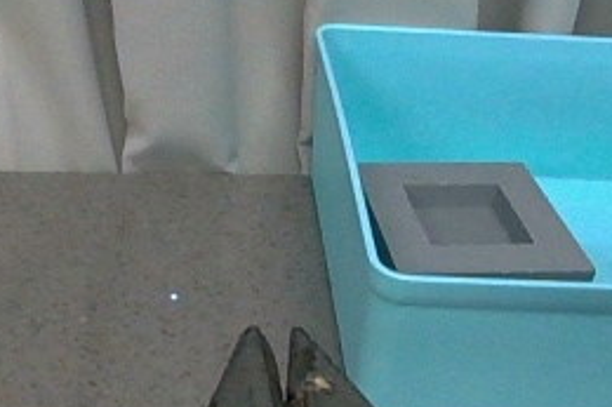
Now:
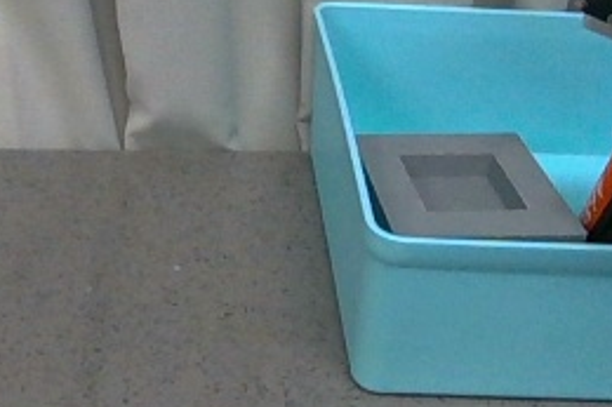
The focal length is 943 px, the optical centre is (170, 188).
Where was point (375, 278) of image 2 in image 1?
[377, 315]
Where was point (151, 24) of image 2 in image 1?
[150, 47]
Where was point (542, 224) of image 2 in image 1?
[549, 259]
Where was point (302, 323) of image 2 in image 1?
hidden
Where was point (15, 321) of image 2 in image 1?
[8, 352]
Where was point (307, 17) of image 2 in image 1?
[308, 39]
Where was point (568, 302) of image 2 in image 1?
[576, 341]
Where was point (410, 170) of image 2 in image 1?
[414, 201]
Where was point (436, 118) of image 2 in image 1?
[439, 142]
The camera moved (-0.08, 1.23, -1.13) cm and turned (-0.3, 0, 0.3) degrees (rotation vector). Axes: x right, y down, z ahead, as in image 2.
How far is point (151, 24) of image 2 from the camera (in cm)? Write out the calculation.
Match in image 1: (150, 47)
Lens distortion: small
With the camera's turn undone = (150, 47) rotated by (0.3, 0, -0.3) degrees = (149, 42)
Shift in y = 42 - 24 = 18 px
Pixels from centre = 42 - 188 = -146 px
Depth = (focal length · move down - pixels from centre · move ahead) / shift = (943 · 1.23 - (-146) · (-1.13)) / 18 = (1159.89 - 164.98) / 18 = 994.91 / 18 = 55.3 cm
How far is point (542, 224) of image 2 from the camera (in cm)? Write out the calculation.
Match in image 1: (549, 259)
Lens distortion: small
With the camera's turn undone = (549, 259) rotated by (0.3, 0, -0.3) degrees = (549, 252)
Shift in y = 252 - 224 = 28 px
Pixels from centre = 252 - 188 = 64 px
Depth = (focal length · move down - pixels from centre · move ahead) / shift = (943 · 1.23 - 64 · (-1.13)) / 28 = (1159.89 - (-72.32)) / 28 = 1232.21 / 28 = 44.0 cm
